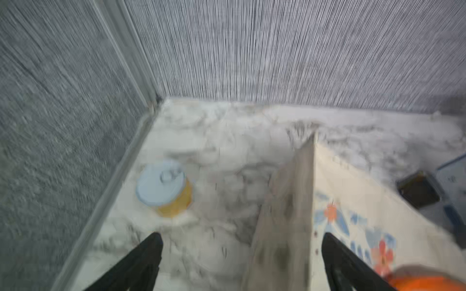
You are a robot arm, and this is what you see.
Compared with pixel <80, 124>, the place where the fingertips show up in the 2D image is lower.
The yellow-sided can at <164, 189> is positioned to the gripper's left.
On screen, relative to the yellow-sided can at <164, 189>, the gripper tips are lower.
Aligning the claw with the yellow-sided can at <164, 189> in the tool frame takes 10.9 cm left and 7.1 cm down.
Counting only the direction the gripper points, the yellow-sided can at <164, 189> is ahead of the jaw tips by 12.7 cm.
